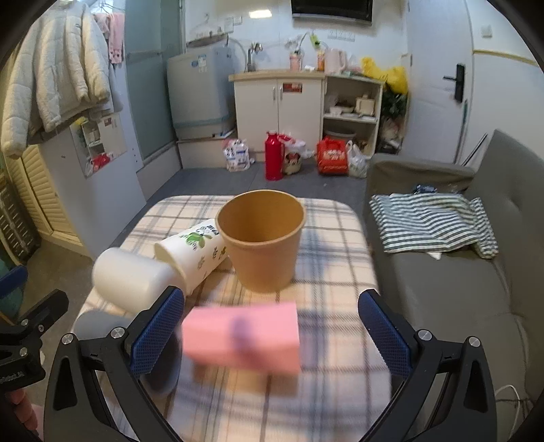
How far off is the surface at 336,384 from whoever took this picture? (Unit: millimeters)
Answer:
~147mm.
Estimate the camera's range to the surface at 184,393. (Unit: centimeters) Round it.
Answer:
~14cm.
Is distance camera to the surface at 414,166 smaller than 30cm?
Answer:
Nope.
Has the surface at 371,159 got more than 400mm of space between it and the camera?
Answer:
Yep.
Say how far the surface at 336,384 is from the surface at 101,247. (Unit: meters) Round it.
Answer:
~1.36m.
